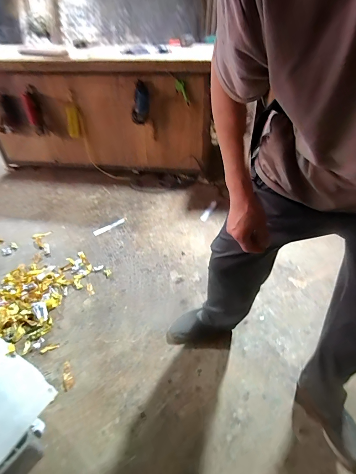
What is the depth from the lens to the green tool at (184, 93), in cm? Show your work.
Edges: (180, 79), (187, 105)
Physical size parallel to the image plane ≈ 17.2 cm
Apparent size = sqrt((187 - 180)^2 + (105 - 79)^2) = 27 px
Focal length ≈ 270 px
Depth = focal length * physical size / apparent size = 270 * 17.2 / 27 = 172.0 cm
